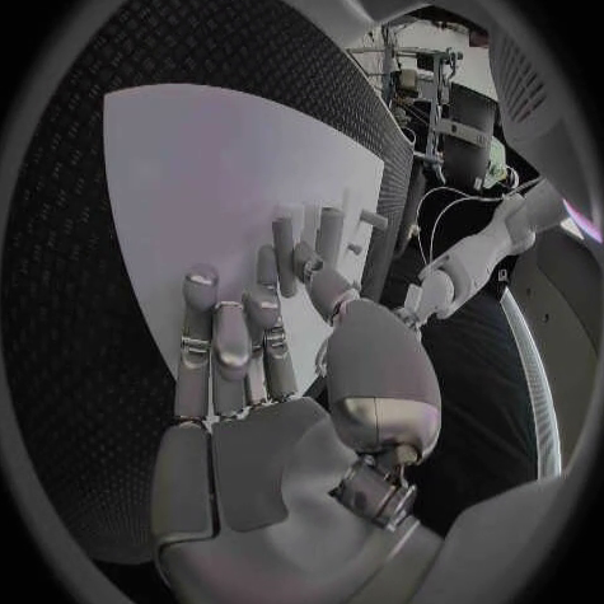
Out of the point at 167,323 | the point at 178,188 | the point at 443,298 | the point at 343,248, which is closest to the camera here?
the point at 178,188

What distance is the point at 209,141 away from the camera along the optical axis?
7.4 cm

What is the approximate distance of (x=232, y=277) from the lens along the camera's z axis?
0.123m

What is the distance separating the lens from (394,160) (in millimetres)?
336

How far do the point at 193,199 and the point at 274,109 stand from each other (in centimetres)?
7.9

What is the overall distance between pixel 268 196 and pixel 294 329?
140mm

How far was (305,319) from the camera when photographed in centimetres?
24.0

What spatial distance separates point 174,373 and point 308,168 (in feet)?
0.602

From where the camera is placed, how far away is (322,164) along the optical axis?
152 mm

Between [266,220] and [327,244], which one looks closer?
[266,220]

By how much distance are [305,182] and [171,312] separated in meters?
0.142

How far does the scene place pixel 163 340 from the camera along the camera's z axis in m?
0.092

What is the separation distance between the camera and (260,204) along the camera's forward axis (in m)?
0.118

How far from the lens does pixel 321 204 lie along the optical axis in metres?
0.173

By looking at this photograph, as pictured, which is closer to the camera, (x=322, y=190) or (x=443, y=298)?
(x=322, y=190)

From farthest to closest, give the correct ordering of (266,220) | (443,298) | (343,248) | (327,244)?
(443,298), (343,248), (327,244), (266,220)

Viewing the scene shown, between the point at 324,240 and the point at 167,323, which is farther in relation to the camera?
the point at 324,240

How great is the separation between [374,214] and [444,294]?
24.1 cm

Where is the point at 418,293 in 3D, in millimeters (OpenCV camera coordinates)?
(289, -17, 362)

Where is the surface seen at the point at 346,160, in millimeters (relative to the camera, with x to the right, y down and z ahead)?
(56, -141, 180)

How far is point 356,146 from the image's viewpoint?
0.186m

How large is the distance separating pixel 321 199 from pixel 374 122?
0.605ft

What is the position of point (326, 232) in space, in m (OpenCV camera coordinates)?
(0.023, -0.053, 0.155)
